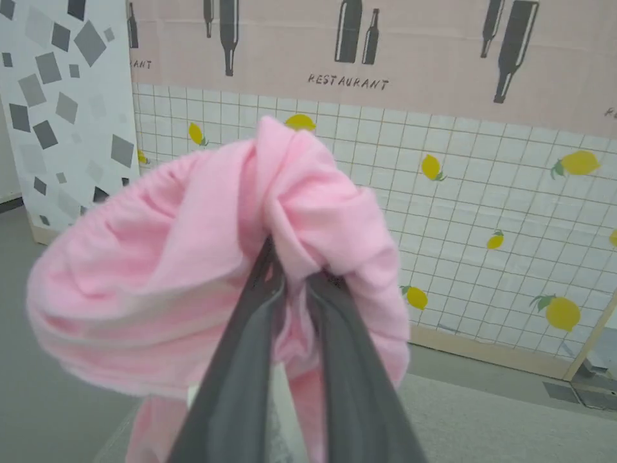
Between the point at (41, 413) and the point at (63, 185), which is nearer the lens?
The point at (41, 413) is closer to the camera.
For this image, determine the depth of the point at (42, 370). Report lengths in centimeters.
It's roughly 70.8 centimeters from the lens.
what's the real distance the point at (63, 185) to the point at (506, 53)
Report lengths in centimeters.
Just about 128.3 centimeters.
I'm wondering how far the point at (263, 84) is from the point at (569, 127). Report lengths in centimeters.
Looks like 64.9 centimeters.
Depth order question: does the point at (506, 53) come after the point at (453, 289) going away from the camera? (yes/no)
no
